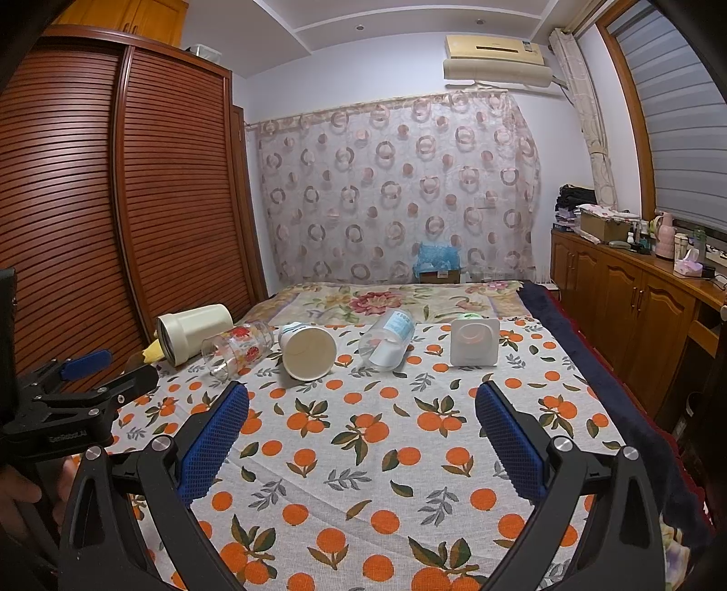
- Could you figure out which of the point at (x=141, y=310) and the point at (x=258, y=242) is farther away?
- The point at (x=258, y=242).
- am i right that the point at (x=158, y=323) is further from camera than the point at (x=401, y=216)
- No.
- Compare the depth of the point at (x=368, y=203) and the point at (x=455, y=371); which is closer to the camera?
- The point at (x=455, y=371).
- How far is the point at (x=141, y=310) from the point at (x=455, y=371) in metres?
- 1.02 m.
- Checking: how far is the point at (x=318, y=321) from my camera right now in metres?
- 1.23 m.
